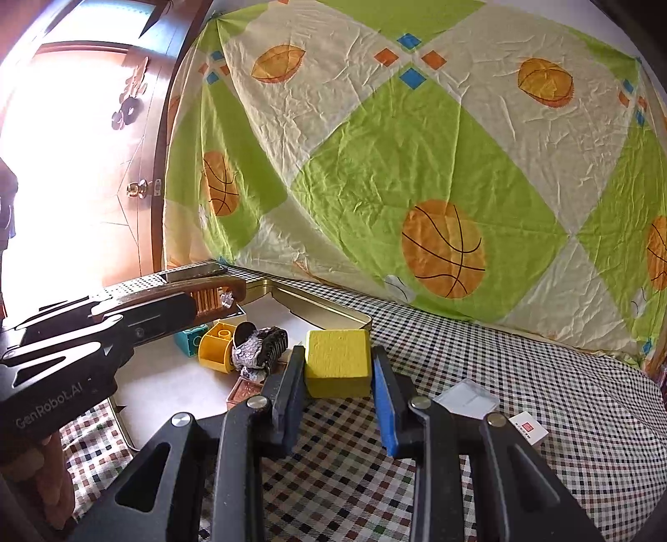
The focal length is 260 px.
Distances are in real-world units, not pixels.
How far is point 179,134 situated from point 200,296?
2.239 feet

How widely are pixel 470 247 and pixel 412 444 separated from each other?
0.38m

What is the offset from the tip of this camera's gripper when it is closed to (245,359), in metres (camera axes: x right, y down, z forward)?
(-0.078, 0.024, 0.070)

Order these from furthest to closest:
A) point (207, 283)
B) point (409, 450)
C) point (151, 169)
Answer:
point (151, 169), point (207, 283), point (409, 450)

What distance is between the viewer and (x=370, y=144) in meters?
0.39

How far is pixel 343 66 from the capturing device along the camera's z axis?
1.171ft

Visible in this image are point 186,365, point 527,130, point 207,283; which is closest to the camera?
point 207,283

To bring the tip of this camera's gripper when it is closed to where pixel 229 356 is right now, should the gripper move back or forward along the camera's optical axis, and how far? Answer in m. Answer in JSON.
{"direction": "forward", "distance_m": 0.092}

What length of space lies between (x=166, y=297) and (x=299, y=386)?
0.265ft

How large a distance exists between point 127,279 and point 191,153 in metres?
0.60

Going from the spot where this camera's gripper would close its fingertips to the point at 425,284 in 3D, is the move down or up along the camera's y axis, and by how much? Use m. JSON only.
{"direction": "up", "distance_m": 0.041}

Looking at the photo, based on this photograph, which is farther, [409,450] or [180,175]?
[180,175]

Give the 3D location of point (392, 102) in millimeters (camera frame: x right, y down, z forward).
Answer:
(97, -319, 353)

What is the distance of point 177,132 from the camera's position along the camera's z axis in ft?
1.69

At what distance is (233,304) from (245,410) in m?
0.09

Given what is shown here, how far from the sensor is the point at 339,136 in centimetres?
40.4

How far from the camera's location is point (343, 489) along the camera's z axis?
13.9 centimetres

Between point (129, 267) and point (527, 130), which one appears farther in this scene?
point (129, 267)

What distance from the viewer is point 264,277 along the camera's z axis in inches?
21.91

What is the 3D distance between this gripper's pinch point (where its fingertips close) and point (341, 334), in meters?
0.02

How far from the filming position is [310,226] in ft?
1.63

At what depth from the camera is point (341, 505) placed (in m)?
0.13

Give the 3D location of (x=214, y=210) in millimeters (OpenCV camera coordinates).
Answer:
(-289, -181, 539)

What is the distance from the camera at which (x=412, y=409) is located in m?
0.07

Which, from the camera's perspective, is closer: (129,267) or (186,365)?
(186,365)

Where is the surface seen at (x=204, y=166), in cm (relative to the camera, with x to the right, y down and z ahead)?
(-32.6, -29.6, 52.1)

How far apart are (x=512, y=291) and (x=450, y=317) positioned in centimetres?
12.6
